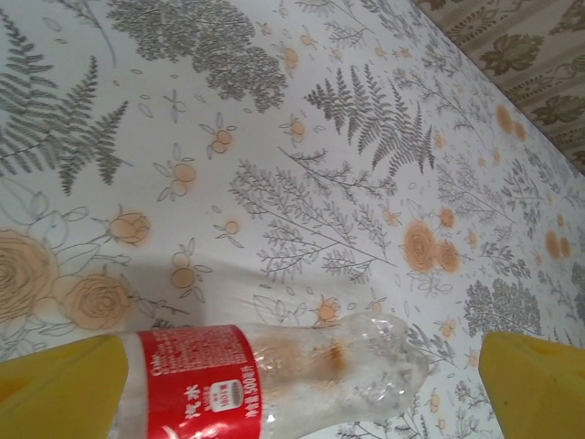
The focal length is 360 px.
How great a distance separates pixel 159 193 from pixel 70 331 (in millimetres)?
81

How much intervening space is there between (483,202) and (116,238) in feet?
1.217

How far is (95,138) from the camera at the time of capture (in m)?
0.186

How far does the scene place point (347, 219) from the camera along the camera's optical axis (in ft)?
0.905

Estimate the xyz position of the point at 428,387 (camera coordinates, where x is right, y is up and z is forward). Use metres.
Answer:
(0.110, -0.139, 0.293)

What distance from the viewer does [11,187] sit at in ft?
0.534

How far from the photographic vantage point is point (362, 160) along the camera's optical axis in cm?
29.7

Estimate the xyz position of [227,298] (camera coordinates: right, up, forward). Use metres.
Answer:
(-0.041, -0.046, 0.211)

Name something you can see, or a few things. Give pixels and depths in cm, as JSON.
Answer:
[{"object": "red-labelled bottle", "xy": [274, 375], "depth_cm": 21.8}]

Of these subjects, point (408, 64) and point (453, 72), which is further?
point (453, 72)

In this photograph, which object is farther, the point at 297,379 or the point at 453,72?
the point at 453,72

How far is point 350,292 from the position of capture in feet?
0.867

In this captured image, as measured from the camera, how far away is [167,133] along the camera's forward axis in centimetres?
20.9

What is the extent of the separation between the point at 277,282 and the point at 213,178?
77 millimetres

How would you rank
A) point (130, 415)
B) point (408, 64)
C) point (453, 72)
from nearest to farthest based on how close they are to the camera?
point (130, 415) → point (408, 64) → point (453, 72)

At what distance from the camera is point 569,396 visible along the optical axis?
2.56 inches

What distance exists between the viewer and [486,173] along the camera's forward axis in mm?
411

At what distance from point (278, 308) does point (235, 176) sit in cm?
8.9
